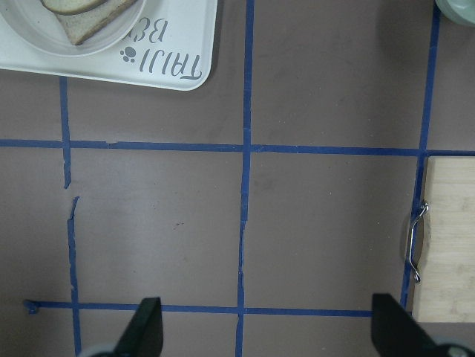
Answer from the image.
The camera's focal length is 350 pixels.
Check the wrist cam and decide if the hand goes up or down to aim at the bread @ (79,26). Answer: up
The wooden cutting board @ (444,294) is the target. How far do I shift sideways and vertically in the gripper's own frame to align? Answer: right by 275 mm and down by 139 mm
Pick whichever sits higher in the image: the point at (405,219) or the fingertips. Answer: the point at (405,219)
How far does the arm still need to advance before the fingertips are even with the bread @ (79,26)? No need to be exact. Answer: roughly 301 mm
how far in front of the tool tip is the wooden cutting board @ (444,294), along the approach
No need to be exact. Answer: roughly 310 mm
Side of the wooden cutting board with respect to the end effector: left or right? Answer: right
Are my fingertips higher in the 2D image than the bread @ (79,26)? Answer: no
